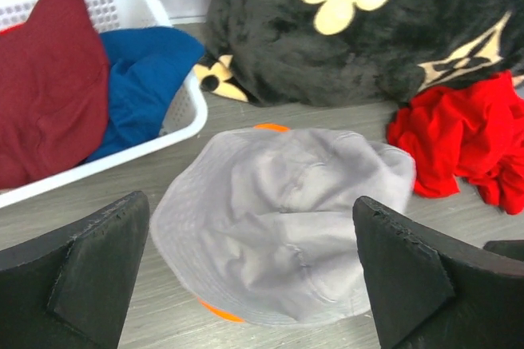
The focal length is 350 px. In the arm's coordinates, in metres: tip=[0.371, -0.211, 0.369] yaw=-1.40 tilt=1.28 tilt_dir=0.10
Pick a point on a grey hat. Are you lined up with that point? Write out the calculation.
Grey hat: at (251, 226)
Spot straight below the gripper: (212, 250)
Error right in the picture ≈ 0.023 m
Error up in the picture ≈ 0.012 m
Picture right, in the arm's axes = (cos(yaw), sin(yaw)) = (cos(-1.40), sin(-1.40)) = (0.170, -0.985)
Picture up, in the arm's axes = (-sin(yaw), cos(yaw)) = (0.985, 0.170)
Move = error right * picture right + error up * picture up = 0.023 * (0.170, -0.985) + 0.012 * (0.985, 0.170) = (0.016, -0.021) m
New position = tip + move = (0.371, -0.211) + (0.016, -0.021) = (0.387, -0.232) m
Length of the move = sqrt(0.016^2 + (-0.021)^2) = 0.026 m
Lined up (within 0.02 m)? 0.026 >= 0.02, so no
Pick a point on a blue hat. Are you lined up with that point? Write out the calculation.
Blue hat: at (154, 54)
Spot straight below the gripper: (212, 250)
Error right in the picture ≈ -0.075 m
Error up in the picture ≈ 0.245 m
Picture right, in the arm's axes = (cos(yaw), sin(yaw)) = (cos(-1.40), sin(-1.40)) = (0.170, -0.985)
Picture up, in the arm's axes = (-sin(yaw), cos(yaw)) = (0.985, 0.170)
Move = error right * picture right + error up * picture up = -0.075 * (0.170, -0.985) + 0.245 * (0.985, 0.170) = (0.229, 0.116) m
New position = tip + move = (0.371, -0.211) + (0.229, 0.116) = (0.600, -0.095) m
Length of the move = sqrt(0.229^2 + 0.116^2) = 0.257 m
Lined up (within 0.02 m)? 0.257 >= 0.02, so no
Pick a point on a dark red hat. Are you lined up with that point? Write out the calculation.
Dark red hat: at (18, 115)
Spot straight below the gripper: (212, 250)
Error right in the picture ≈ -0.212 m
Error up in the picture ≈ 0.153 m
Picture right, in the arm's axes = (cos(yaw), sin(yaw)) = (cos(-1.40), sin(-1.40)) = (0.170, -0.985)
Picture up, in the arm's axes = (-sin(yaw), cos(yaw)) = (0.985, 0.170)
Move = error right * picture right + error up * picture up = -0.212 * (0.170, -0.985) + 0.153 * (0.985, 0.170) = (0.115, 0.235) m
New position = tip + move = (0.371, -0.211) + (0.115, 0.235) = (0.486, 0.024) m
Length of the move = sqrt(0.115^2 + 0.235^2) = 0.262 m
Lined up (within 0.02 m)? 0.262 >= 0.02, so no
